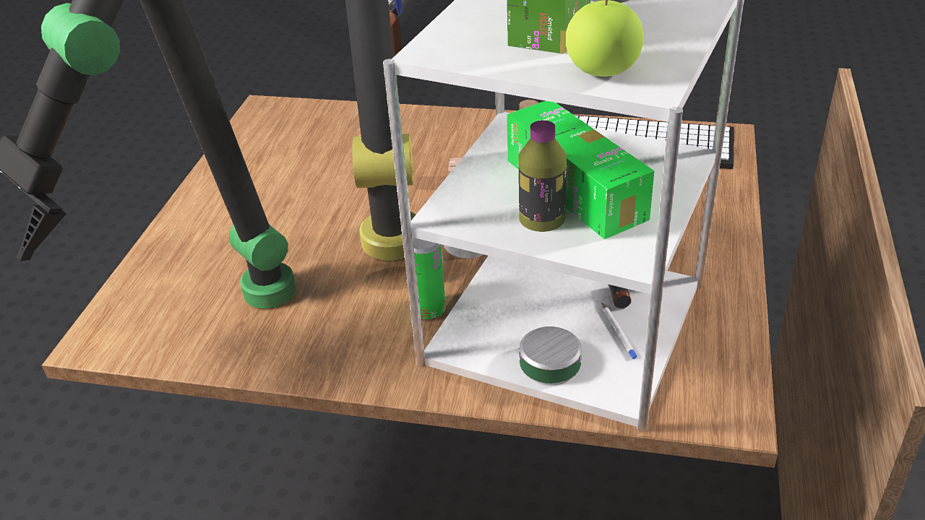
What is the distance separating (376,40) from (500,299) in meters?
0.421

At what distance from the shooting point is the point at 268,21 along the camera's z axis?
389.6 cm

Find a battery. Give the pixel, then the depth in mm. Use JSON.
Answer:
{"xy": [620, 296], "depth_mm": 1373}

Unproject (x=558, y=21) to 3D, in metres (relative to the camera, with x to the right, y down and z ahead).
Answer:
(0.104, -0.258, 1.017)

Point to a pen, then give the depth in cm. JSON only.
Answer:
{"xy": [619, 332], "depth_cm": 133.7}

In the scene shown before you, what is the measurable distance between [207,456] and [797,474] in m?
1.239

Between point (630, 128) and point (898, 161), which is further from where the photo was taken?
point (898, 161)

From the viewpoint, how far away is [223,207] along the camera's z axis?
1.670 metres

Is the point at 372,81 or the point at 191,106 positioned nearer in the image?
the point at 191,106

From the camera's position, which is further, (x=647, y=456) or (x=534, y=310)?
(x=647, y=456)

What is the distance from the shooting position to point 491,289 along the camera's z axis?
1435 millimetres

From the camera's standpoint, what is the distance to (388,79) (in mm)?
1052

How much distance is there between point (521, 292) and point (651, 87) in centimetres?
52.2

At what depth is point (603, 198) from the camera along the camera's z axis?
1.113 meters

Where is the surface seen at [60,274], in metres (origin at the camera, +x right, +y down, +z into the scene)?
(-1.125, 0.039, 2.627)

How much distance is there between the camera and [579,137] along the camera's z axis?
1.193 m

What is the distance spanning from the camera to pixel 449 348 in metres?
1.339

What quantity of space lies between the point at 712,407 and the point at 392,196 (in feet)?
1.893

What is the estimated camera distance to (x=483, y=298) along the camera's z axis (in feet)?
4.661
